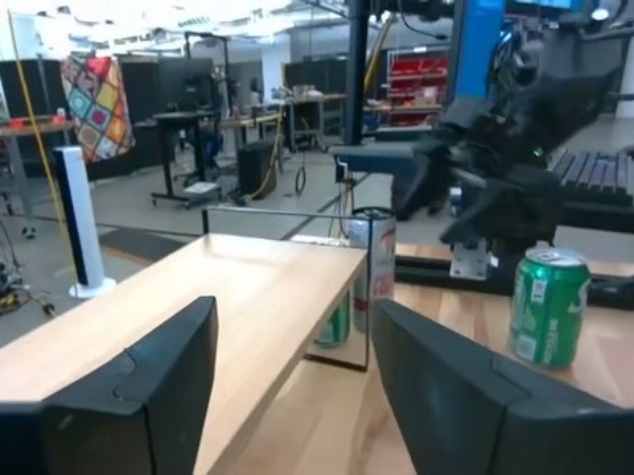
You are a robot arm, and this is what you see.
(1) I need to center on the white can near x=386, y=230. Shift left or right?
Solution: right
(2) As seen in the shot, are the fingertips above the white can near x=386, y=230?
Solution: no
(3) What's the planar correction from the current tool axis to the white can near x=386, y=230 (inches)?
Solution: right 5.6 and down 4.1
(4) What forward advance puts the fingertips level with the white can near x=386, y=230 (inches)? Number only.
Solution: 15.1
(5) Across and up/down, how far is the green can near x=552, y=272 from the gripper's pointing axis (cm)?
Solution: right 28.8 and down 12.0
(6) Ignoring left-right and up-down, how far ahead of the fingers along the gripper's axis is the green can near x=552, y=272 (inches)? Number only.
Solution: 11.7
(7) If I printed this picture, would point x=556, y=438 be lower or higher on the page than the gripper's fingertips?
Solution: lower
